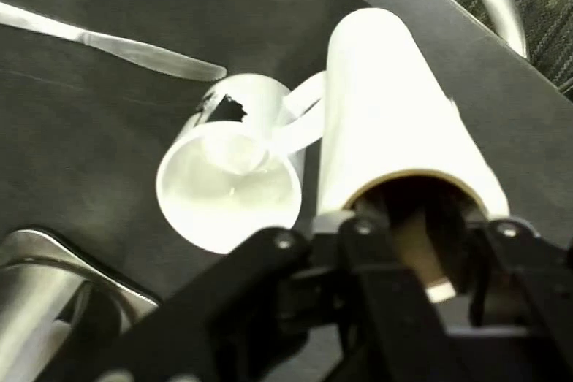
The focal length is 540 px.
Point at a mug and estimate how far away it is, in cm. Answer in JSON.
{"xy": [230, 171], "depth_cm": 38.9}
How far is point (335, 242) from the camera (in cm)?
12.7
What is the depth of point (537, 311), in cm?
9.2
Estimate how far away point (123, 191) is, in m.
0.444
